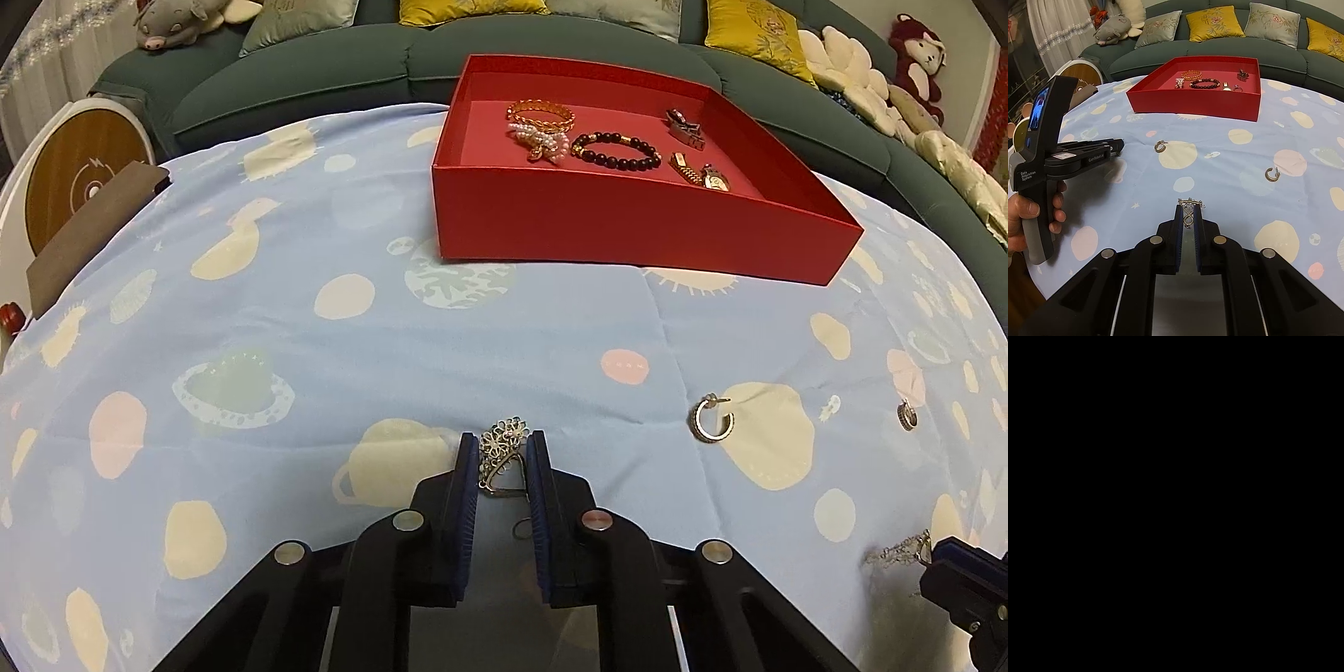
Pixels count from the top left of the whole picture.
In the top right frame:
Question: From where this photo was taken, how far away is the point at (1147,266) in cm? Return JSON.
Answer: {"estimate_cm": 5.6}

Question: Report the depth value at the point at (1307,194). In cm, please. Return JSON.
Answer: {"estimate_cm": 13.0}

Question: Estimate the distance between the camera and the point at (1082,189). In cm, please. Return JSON.
Answer: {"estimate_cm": 21.1}

Question: Please report the distance between the lens and the point at (1233,49). In cm, please. Return JSON.
Answer: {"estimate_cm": 65.5}

Question: depth check: the point at (1193,170) vs the point at (1166,224), which is farther
Return JSON.
Answer: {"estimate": "point at (1193,170)"}

Question: How far is the point at (1067,115) from me, looking through this camera in cm? Return JSON.
Answer: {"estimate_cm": 44.0}

